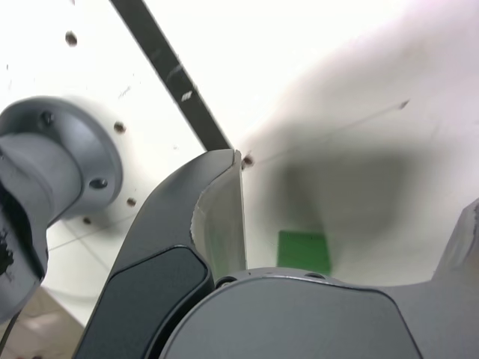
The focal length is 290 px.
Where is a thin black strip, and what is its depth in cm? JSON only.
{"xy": [138, 20], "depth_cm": 18.7}
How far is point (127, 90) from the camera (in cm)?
21.2
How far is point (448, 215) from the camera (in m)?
0.221
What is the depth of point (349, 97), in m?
0.190
